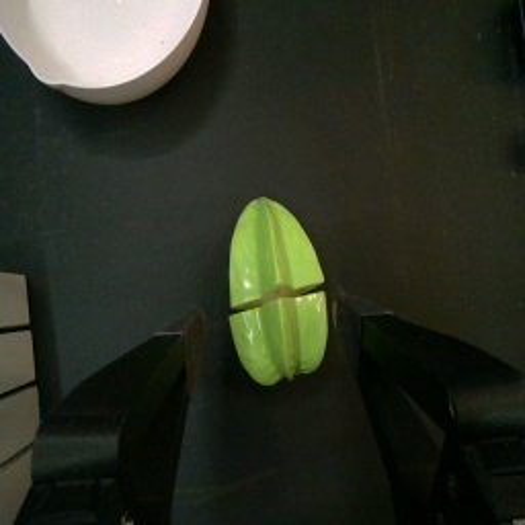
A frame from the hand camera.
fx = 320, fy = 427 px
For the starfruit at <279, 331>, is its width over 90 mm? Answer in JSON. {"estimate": false}
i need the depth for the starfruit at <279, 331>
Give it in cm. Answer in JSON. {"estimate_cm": 15.6}
